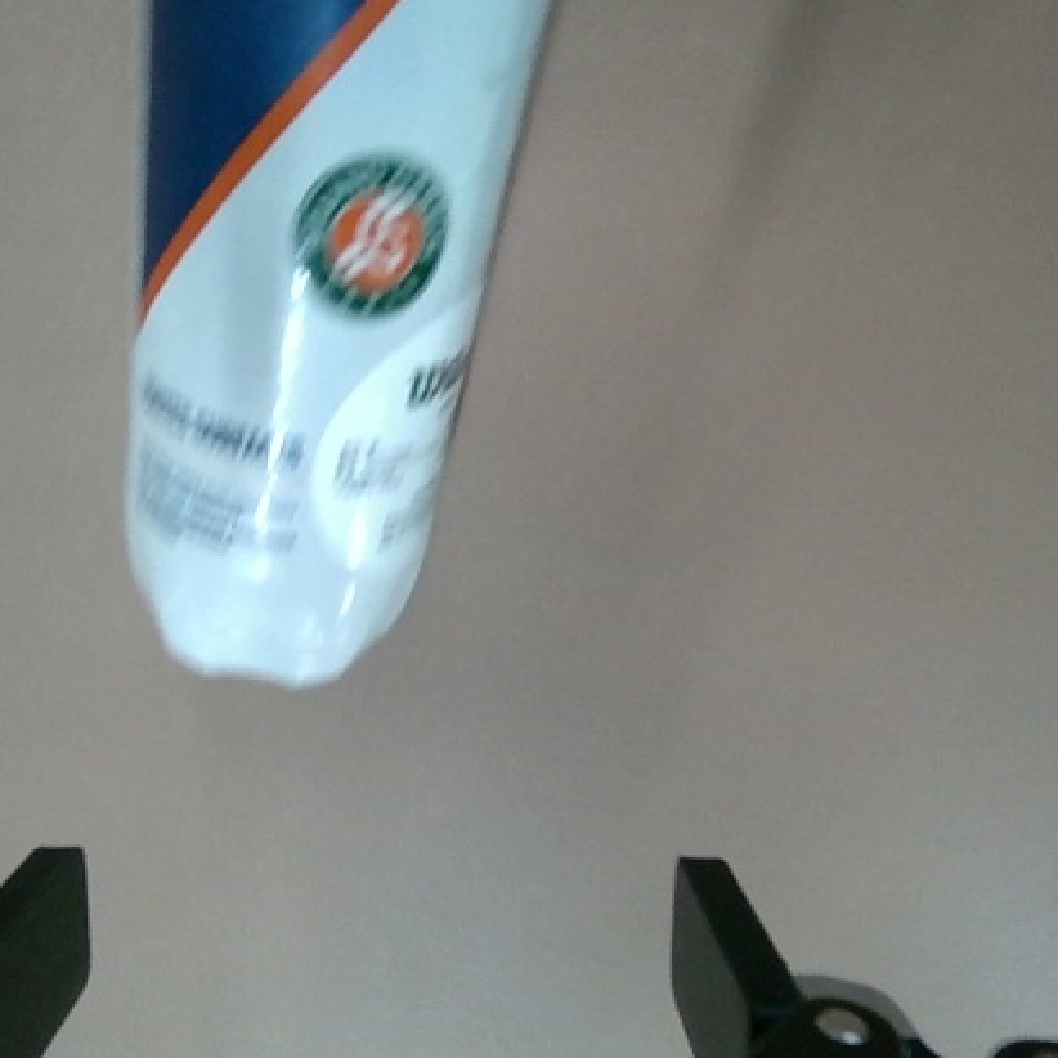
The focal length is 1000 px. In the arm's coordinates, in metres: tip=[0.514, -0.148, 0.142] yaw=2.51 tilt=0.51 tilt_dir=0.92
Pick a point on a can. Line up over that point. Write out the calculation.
Can: pixel (343, 50)
Spot straight below the gripper: (403, 590)
Gap right in the picture ≈ -0.004 m
Gap up in the picture ≈ 0.119 m
Picture right, in the arm's axes = (cos(yaw), sin(yaw)) = (cos(2.51), sin(2.51)) = (-0.807, 0.590)
Picture up, in the arm's axes = (-sin(yaw), cos(yaw)) = (-0.590, -0.807)
Move = gap right × picture right + gap up × picture up = -0.004 × (-0.807, 0.590) + 0.119 × (-0.590, -0.807) = (-0.067, -0.098) m
New position = tip + move = (0.514, -0.148) + (-0.067, -0.098) = (0.447, -0.246) m
Distance to move = √((-0.067)² + (-0.098)²) = 0.119 m
Lined up before the move (within 0.02 m)? 0.119 ≥ 0.02, so no
